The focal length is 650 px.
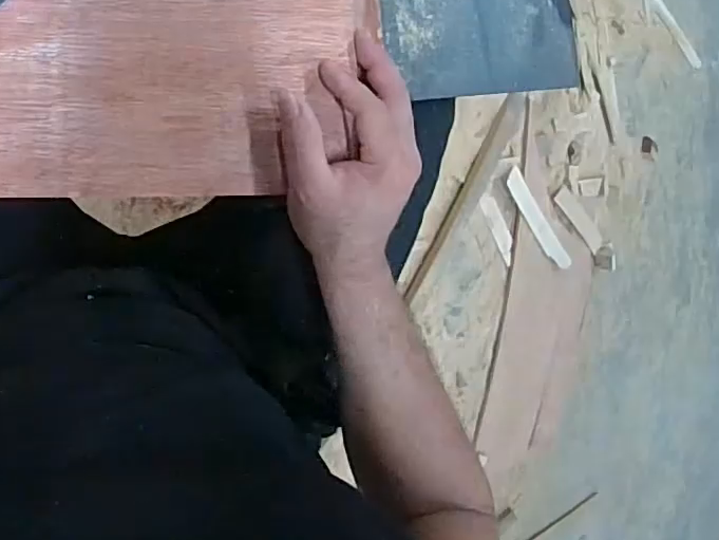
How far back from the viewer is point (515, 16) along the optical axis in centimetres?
49.8

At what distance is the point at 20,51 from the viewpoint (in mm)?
338

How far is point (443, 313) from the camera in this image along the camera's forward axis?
1.342 meters

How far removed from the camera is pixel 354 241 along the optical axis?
0.412 metres

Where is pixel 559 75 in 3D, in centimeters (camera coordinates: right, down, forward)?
(17.9, -15.1, 52.3)

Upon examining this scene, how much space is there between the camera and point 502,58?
49.9cm

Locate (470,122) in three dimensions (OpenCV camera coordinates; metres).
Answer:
(0.232, -0.277, 1.275)

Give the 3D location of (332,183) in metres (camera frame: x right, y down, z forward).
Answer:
(-0.016, -0.052, 0.392)

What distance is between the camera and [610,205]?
145.2 cm

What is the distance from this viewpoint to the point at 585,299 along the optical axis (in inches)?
57.52

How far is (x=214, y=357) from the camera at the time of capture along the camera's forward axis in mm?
451

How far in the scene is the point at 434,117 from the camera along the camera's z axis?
0.519 meters
